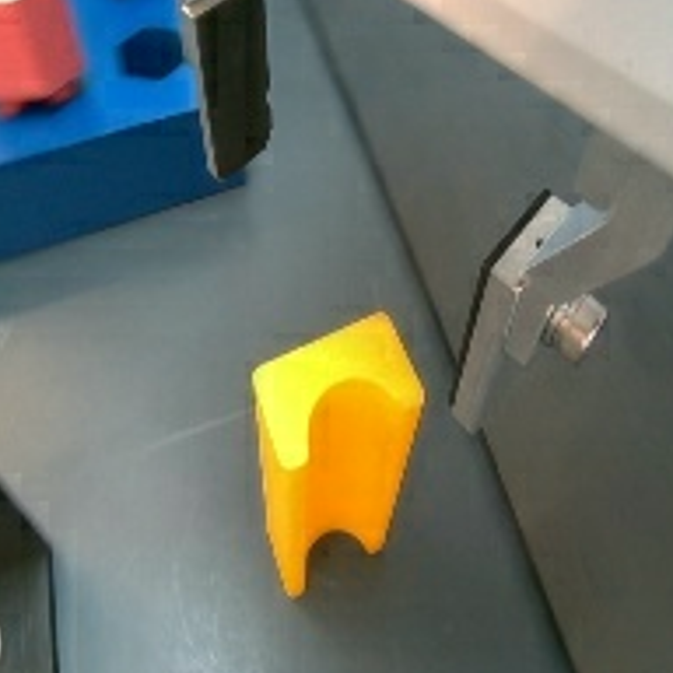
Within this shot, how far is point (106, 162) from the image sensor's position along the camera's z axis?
0.988 feet

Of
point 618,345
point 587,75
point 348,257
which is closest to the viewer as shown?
point 587,75

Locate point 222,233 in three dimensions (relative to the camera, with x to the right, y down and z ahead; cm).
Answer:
(-6.9, -4.7, 33.1)

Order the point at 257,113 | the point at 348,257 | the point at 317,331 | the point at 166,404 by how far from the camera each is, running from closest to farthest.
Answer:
the point at 257,113
the point at 166,404
the point at 317,331
the point at 348,257

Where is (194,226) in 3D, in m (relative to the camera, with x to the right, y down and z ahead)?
(-0.086, -0.050, 0.332)

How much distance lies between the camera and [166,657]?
0.22 metres

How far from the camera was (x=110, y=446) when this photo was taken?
0.867 feet

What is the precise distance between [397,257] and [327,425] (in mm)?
160

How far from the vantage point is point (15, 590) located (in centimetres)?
22.4

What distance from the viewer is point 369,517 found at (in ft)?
0.75

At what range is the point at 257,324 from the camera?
0.30 meters

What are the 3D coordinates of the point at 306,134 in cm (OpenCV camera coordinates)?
(-2.0, -10.3, 37.4)

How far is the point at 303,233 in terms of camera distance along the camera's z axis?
1.096 feet

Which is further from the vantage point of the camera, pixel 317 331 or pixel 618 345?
pixel 317 331

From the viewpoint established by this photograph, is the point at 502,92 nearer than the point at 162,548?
No

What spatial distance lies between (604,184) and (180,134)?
263mm

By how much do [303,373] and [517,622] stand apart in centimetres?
14.1

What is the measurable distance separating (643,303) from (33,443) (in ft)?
0.93

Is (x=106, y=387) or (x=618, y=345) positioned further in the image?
(x=106, y=387)

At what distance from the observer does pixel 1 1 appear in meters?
0.25

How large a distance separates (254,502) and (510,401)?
0.13m

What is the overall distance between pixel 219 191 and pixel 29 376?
0.14 meters

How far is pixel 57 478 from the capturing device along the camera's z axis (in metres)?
0.26
